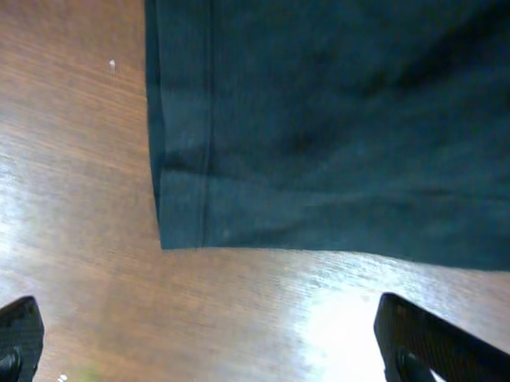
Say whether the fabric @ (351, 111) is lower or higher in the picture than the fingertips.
higher
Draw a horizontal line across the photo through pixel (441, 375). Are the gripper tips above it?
yes
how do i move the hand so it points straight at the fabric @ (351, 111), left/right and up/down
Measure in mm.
right 66 millimeters, up 35 millimeters
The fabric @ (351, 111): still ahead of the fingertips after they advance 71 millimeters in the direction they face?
yes
